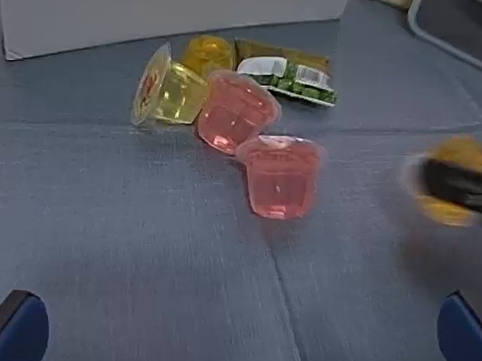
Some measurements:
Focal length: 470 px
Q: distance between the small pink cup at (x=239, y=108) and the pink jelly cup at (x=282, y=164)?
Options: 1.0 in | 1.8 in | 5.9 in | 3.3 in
1.8 in
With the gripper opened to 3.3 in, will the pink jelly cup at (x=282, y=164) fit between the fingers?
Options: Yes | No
Yes
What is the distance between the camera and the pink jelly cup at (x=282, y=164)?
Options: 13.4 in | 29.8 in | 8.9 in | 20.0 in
8.9 in
